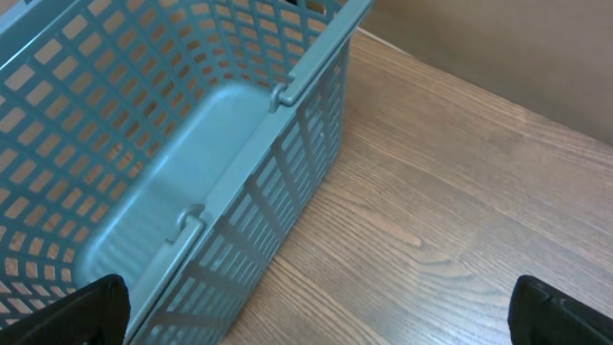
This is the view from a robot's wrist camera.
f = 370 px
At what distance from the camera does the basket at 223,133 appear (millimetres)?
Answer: 550 millimetres, roughly.
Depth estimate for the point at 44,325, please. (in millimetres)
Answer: It's roughly 70 millimetres from the lens.
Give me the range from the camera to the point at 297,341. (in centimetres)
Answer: About 42.9 centimetres from the camera.
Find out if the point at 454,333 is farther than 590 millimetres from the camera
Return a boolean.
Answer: false
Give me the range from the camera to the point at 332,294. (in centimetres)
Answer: Roughly 44.6 centimetres.
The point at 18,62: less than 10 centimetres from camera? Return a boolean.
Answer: false
